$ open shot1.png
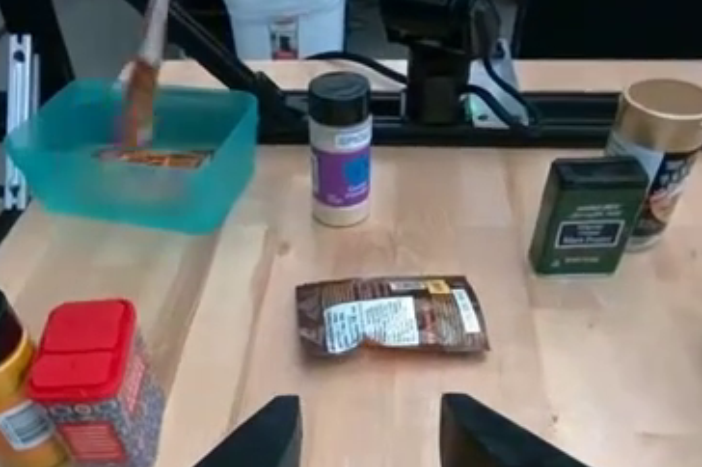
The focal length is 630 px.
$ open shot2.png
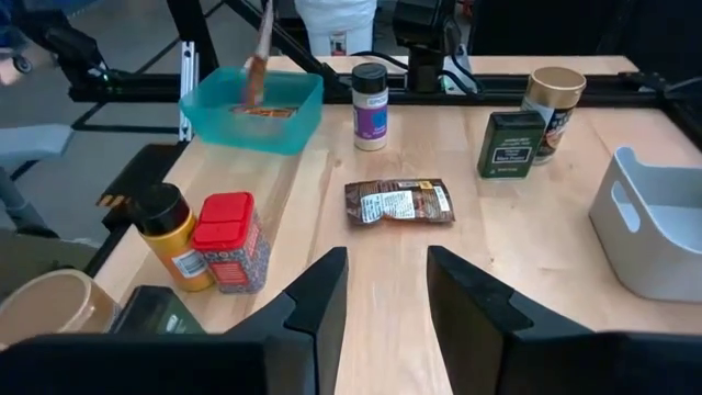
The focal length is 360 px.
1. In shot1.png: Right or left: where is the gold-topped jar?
Right.
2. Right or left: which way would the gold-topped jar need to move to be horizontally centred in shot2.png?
Left.
